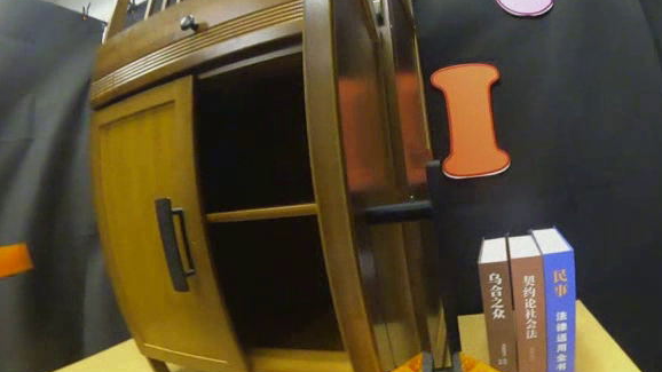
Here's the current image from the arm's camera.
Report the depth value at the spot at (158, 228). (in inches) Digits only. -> 21.6
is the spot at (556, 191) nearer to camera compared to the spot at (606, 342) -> No
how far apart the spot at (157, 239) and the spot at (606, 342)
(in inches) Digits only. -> 32.2
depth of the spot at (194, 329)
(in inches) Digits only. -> 21.6
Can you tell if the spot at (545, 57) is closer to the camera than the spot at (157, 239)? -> No
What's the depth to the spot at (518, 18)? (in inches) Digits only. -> 30.5
